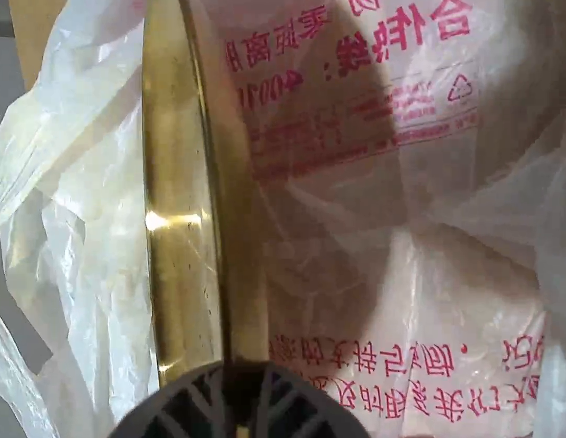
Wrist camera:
Prompt: From where the camera sits, does the surface at (x=264, y=179) lie nearer than the surface at (x=533, y=47)? True or false?
Response: False

Prompt: I want to know how far the surface at (x=541, y=201) is from the camera. Round it.
Response: 17 cm

Prompt: Between the surface at (x=57, y=373) and the surface at (x=482, y=396), which is nearer the lens?
Response: The surface at (x=482, y=396)

